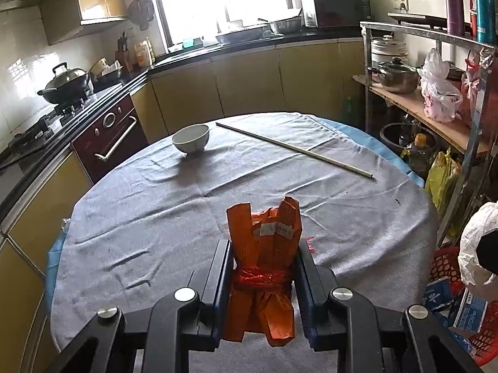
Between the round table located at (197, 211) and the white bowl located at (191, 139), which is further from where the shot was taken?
The white bowl.
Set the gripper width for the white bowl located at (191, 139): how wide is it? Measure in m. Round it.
0.10 m.
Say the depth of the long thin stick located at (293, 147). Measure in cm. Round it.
64 cm.
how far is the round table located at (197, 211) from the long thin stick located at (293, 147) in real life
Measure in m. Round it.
0.29 m.
